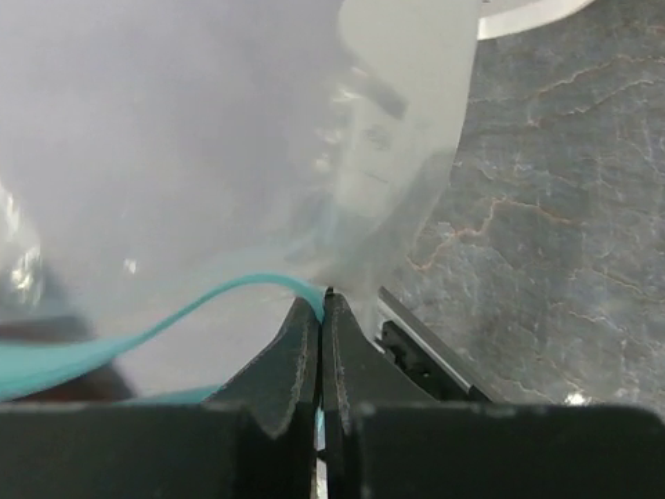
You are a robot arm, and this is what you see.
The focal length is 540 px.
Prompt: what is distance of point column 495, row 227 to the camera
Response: 447 mm

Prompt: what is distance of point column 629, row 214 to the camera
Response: 332 mm

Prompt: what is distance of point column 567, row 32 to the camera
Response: 345 mm

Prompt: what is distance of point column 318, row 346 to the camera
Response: 105 mm

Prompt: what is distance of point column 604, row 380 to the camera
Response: 375 mm

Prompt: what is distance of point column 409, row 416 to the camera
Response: 35 mm

